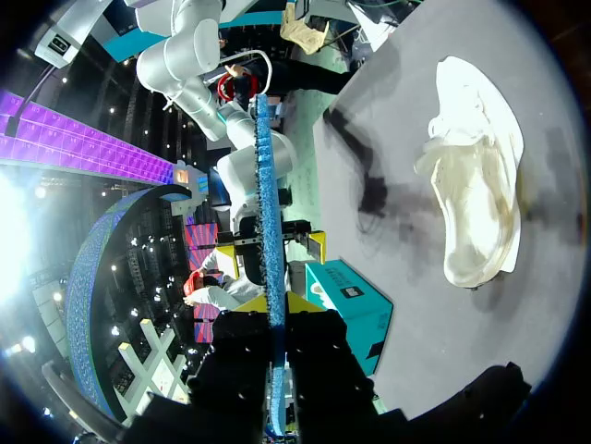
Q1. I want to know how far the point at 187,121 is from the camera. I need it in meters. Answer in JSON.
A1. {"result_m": 5.769}

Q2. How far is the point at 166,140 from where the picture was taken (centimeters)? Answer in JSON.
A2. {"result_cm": 495.6}

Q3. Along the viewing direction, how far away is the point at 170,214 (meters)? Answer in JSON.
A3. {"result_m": 5.521}

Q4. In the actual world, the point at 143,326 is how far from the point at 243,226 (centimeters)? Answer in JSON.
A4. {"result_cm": 544.1}

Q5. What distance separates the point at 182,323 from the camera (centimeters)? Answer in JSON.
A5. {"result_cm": 519.9}

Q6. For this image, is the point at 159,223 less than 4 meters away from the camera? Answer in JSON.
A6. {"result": false}

